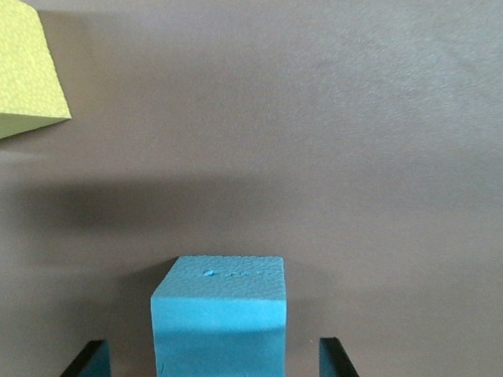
Depth to the light blue block located at (220,338), please. Give it in centimetres.
17 cm
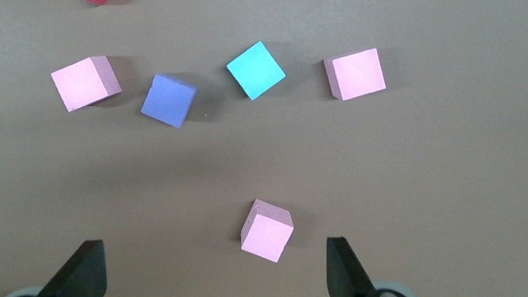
Depth to the loose pink block, please. Give it in centimetres.
55 cm
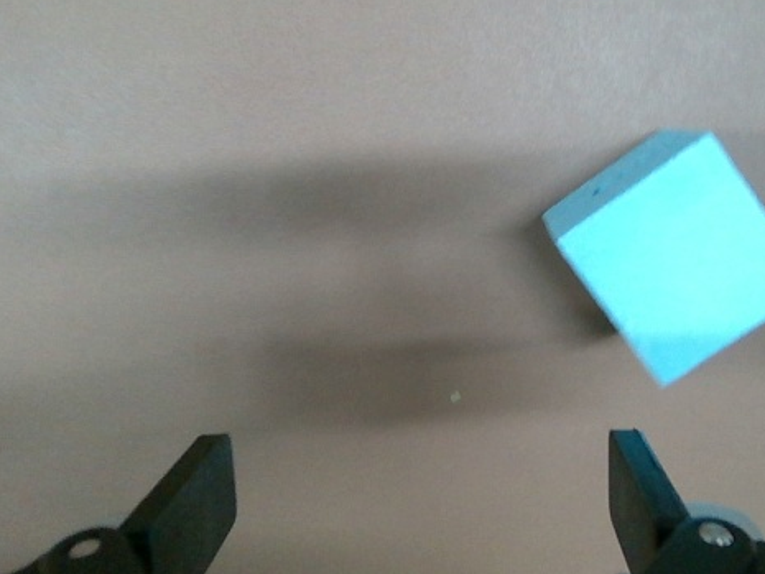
Depth to the light blue block located at (680,252), please. Give it in centimetres.
20 cm
